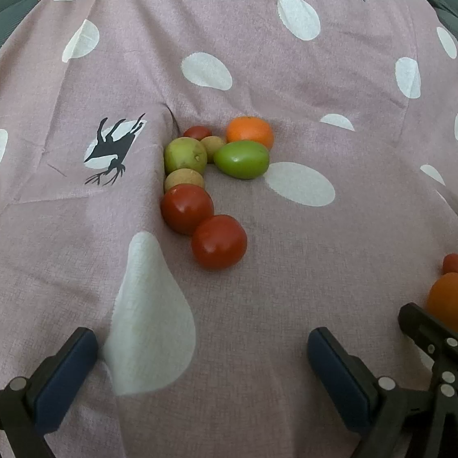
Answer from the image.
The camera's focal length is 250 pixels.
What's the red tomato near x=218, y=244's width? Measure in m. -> 0.028 metres
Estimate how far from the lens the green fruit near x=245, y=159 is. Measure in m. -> 0.181 metres
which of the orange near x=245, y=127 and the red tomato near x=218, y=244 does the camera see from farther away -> the orange
